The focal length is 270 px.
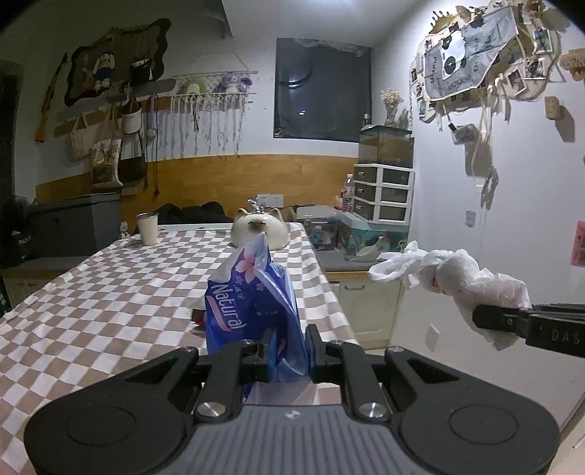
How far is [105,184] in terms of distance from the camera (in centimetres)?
153.0

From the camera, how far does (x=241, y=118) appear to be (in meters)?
1.597

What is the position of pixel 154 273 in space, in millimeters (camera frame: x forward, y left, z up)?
(630, 348, -17)

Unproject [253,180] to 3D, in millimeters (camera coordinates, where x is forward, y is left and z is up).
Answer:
(1732, 253, 568)

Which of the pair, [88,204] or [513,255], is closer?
[513,255]

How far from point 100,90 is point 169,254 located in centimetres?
177.3

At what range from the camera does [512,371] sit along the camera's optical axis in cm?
57.9

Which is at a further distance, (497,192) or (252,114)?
(252,114)

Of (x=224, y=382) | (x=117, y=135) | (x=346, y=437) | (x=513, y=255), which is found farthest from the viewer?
(x=117, y=135)

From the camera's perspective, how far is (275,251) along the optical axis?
31.82 inches

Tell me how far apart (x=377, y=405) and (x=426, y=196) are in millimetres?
1296

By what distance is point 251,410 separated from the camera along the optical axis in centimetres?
6.0

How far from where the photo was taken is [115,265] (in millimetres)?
676

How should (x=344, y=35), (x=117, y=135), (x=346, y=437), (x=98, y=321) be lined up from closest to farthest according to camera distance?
(x=346, y=437)
(x=98, y=321)
(x=344, y=35)
(x=117, y=135)

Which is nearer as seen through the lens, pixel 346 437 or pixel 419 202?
pixel 346 437

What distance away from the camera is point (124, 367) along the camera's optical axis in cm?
30.3

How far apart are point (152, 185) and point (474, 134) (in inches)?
73.68

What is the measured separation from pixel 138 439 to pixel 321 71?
82.86 inches

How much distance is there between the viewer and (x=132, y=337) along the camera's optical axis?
0.372m

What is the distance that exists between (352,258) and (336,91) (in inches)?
48.14

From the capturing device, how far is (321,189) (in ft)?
5.847

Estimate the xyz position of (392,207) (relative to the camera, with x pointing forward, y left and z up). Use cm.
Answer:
(128.9, -50.7, 29.7)

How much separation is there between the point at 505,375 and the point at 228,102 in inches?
79.39
